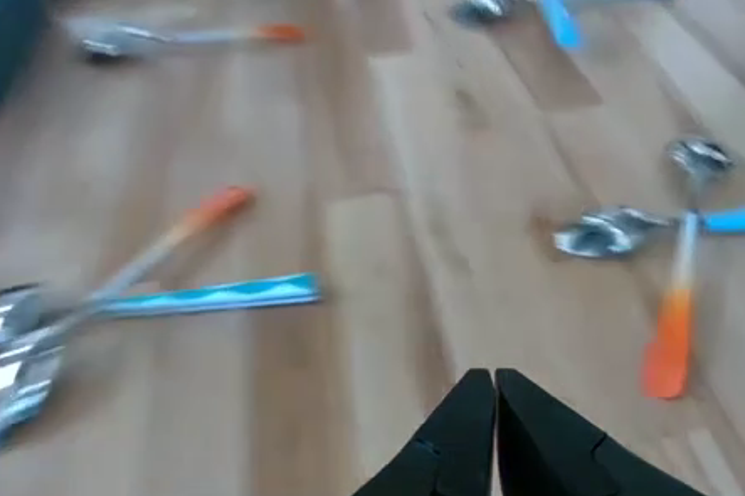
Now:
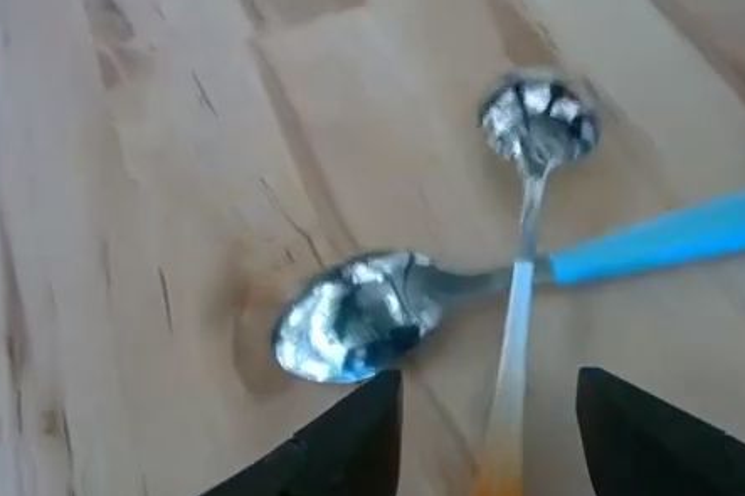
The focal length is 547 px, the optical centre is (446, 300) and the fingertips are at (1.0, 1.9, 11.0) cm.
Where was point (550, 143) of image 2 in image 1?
[705, 168]
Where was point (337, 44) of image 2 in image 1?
[587, 120]
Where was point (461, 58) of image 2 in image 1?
[651, 128]
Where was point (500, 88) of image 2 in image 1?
[673, 141]
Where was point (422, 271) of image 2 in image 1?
[635, 219]
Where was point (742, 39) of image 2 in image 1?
out of view
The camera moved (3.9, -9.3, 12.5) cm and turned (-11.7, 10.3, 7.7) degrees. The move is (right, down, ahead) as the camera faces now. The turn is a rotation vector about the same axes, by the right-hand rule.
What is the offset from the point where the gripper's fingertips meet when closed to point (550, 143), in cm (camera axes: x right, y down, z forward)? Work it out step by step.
Same point in image 1: (705, 168)
Lens distortion: small
Without the rotation = (705, 168) rotated by (11.7, -10.3, -7.7) degrees = (581, 27)
Shift in y = 27 − 143 = -116 px
Pixels from centre = 27 − 300 = -273 px
Depth = (focal length × move down − pixels from centre × move ahead) / shift = (547 × (-9.3) − (-273) × 12.5) / (-116) = (-5087.1 − (-3412.5)) / (-116) = -1674.6 / (-116) = 14.4 cm
Right of the camera = (x − centre x) × depth / focal length = (550 − 446) × 14.4 / 547 = 2.7 cm
Down from the camera = (y − centre y) × depth / focal length = (143 − 300) × 14.4 / 547 = -4.1 cm
From the fingertips = (right, down, depth) − fingertips = (2.7, -4.1, 14.4) − (1.0, 1.9, 11.0) = (1.7, -6.0, 3.4) cm
Between the fingers? no
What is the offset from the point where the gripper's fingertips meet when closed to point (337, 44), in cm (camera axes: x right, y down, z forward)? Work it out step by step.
Same point in image 1: (587, 120)
Lens distortion: small
Without the rotation = (587, 120) rotated by (11.7, -10.3, -7.7) degrees = (460, -20)
Shift in x = 460 − 337 = 123 px
Pixels from centre = 460 − 446 = 14 px
Depth = (focal length × move right − pixels from centre × move ahead) / shift = (547 × 3.9 − 14 × 12.5) / 123 = (2133.3 − 175) / 123 = 1958.3 / 123 = 15.9 cm
Right of the camera = (x − centre x) × depth / focal length = (337 − 446) × 15.9 / 547 = -3.2 cm
Down from the camera = (y − centre y) × depth / focal length = (44 − 300) × 15.9 / 547 = -7.4 cm
From the fingertips = (right, down, depth) − fingertips = (-3.2, -7.4, 15.9) − (1.0, 1.9, 11.0) = (-4.2, -9.3, 4.9) cm
Between the fingers? no
